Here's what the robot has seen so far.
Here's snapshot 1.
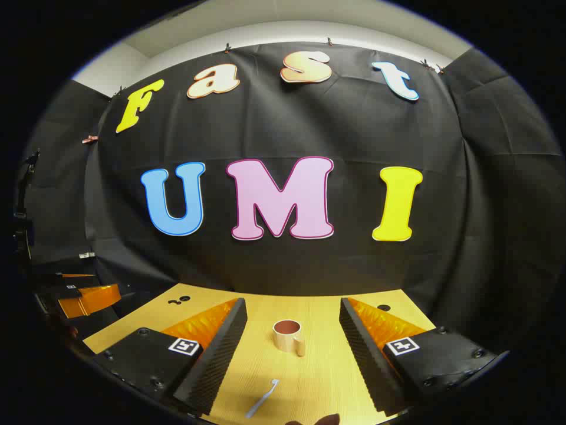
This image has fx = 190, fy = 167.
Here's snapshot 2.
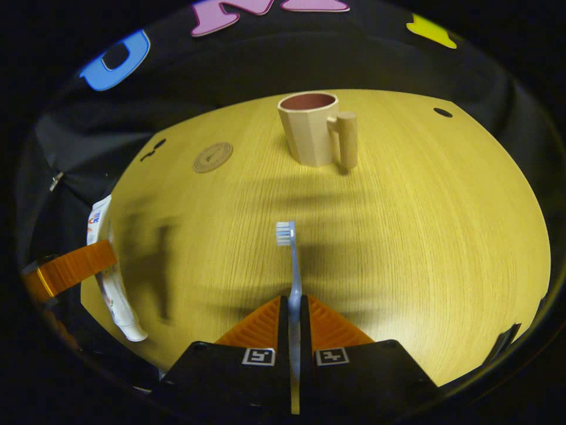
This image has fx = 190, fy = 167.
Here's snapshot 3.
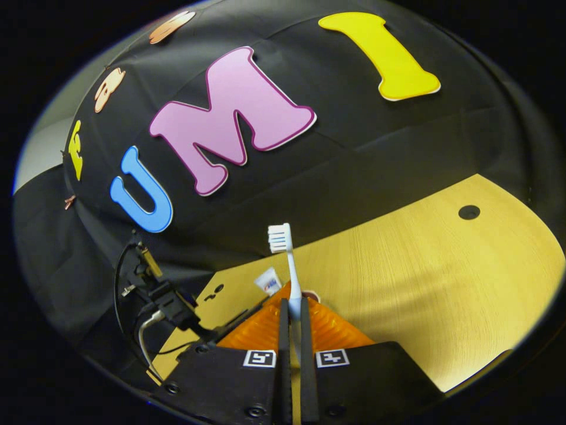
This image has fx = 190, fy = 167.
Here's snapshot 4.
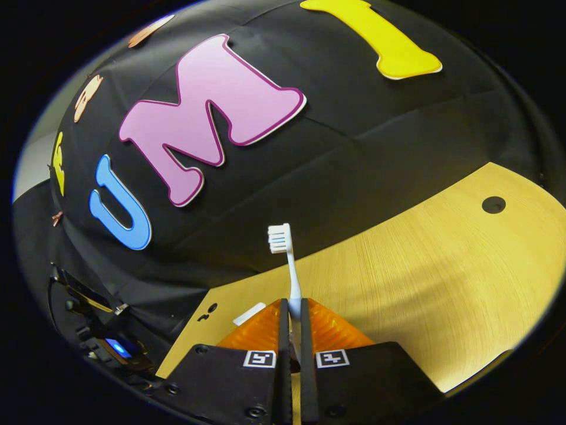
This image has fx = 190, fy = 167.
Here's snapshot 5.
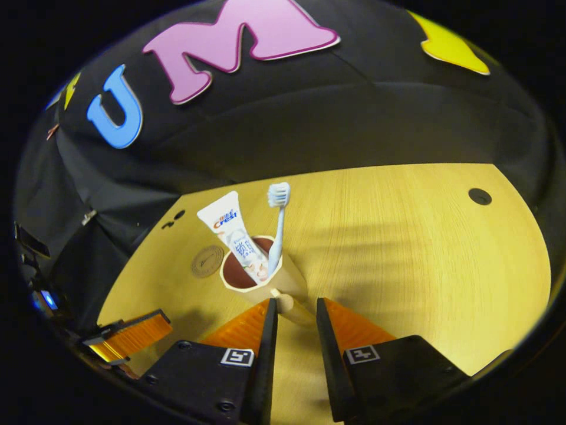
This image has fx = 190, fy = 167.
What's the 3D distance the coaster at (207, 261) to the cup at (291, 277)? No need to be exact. 25 cm
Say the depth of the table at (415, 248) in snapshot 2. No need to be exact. 16 cm
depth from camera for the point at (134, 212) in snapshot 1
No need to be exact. 73 cm
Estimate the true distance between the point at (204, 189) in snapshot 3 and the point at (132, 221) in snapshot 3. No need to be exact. 50 cm
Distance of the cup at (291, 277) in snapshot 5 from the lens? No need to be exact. 19 cm
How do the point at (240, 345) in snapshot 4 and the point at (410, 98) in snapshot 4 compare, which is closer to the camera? the point at (240, 345) in snapshot 4
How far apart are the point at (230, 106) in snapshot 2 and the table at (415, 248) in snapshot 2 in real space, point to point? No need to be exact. 62 cm
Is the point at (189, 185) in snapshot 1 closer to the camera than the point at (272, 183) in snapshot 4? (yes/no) no
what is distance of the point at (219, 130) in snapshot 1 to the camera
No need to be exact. 63 cm
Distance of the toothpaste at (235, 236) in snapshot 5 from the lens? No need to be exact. 19 cm
